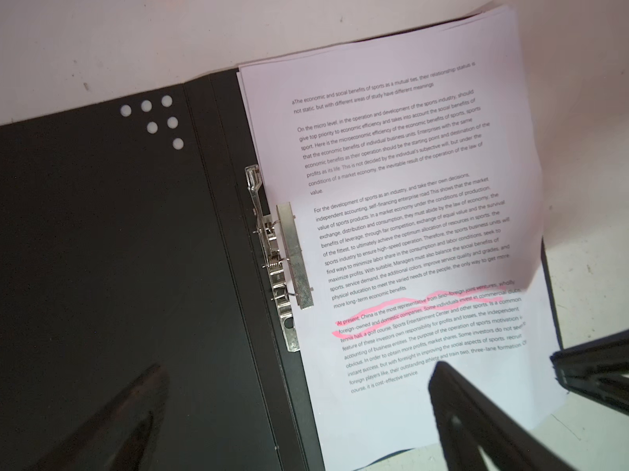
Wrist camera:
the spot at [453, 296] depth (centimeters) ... 22.5
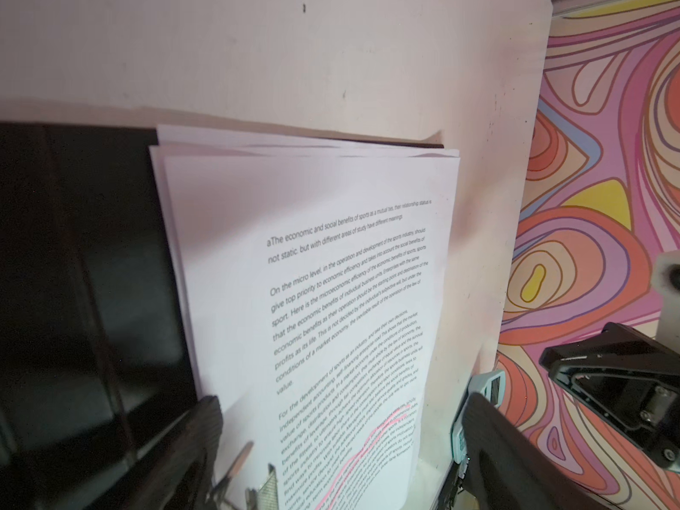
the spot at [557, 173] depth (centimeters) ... 60.1
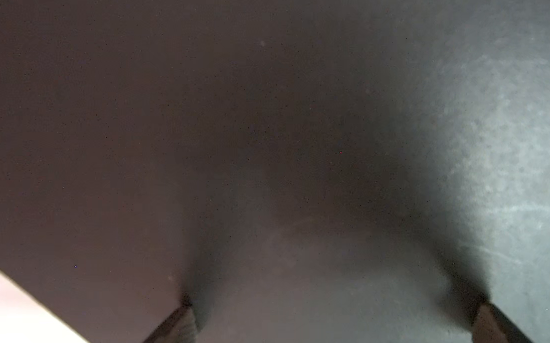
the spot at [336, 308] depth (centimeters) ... 9.7
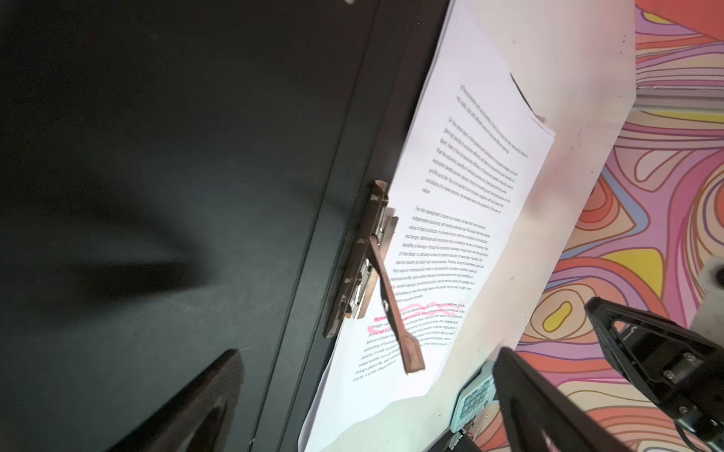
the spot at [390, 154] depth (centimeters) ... 14.8
